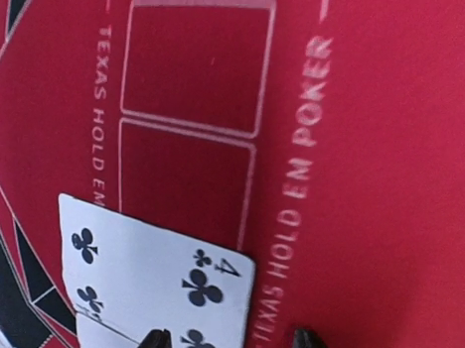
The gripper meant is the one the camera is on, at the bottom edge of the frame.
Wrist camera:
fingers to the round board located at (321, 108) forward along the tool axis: 15mm
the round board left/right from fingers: Right 21mm
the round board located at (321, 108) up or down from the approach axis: Up
